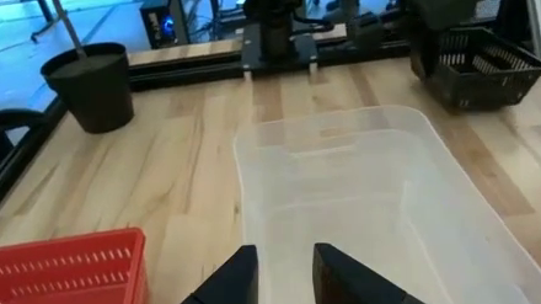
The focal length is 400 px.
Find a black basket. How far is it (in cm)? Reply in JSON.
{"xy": [482, 56], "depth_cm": 57.2}
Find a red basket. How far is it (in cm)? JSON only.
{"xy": [53, 289], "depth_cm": 35.6}
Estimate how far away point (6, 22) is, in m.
4.550
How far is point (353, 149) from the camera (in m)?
0.323
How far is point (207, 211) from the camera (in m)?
0.430
